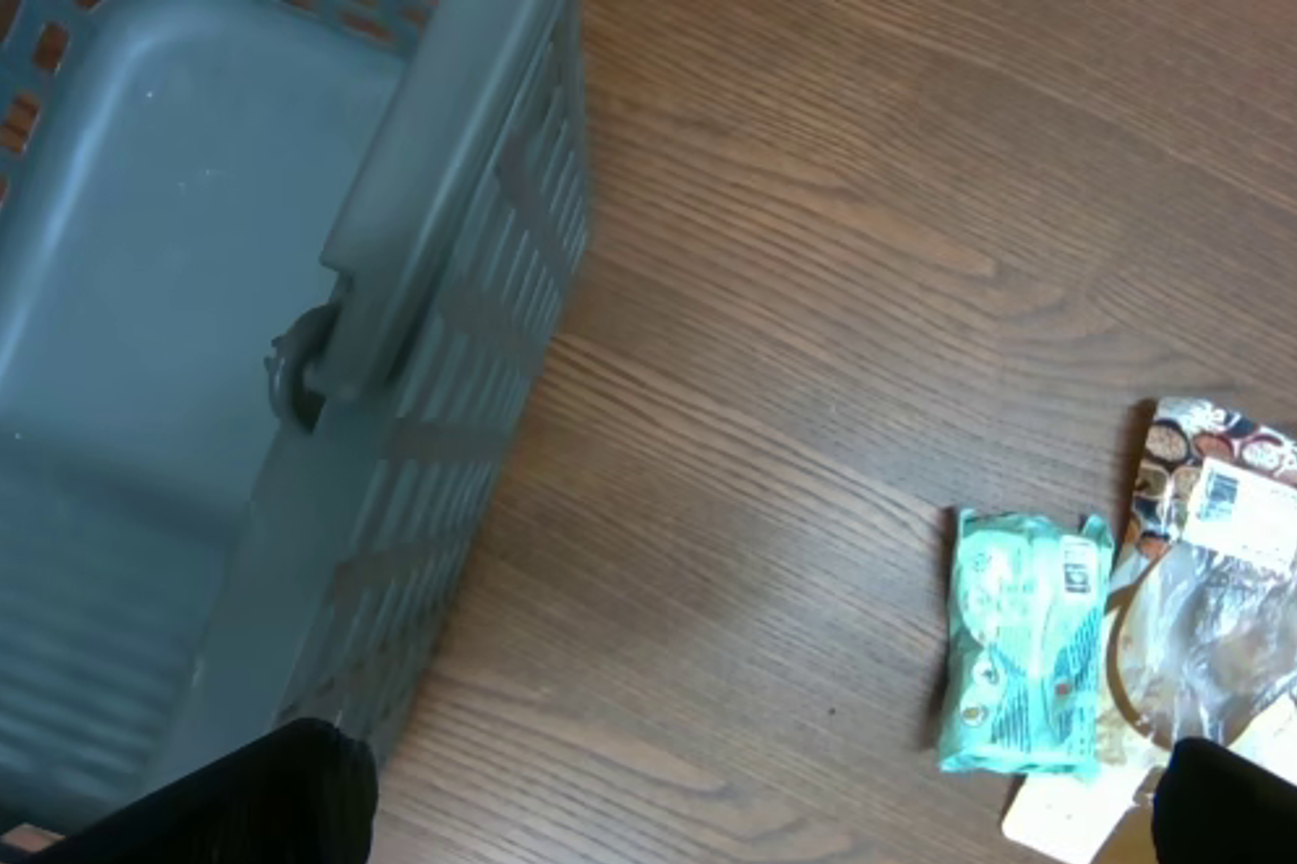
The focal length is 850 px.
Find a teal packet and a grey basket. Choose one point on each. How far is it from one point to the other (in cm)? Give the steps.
Teal packet: at (1032, 565), depth ≈ 38.9 cm
Grey basket: at (215, 165), depth ≈ 38.0 cm
Difference across the image ≈ 41.4 cm
Depth difference = 38.9 - 38.0 = 0.9 cm
Total distance = sqrt(difference across the image^2 + depth difference^2) = sqrt(41.4^2 + 0.9^2) = 41.4 cm
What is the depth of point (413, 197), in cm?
14.1
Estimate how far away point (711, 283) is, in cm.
40.9
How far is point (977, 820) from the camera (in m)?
0.41
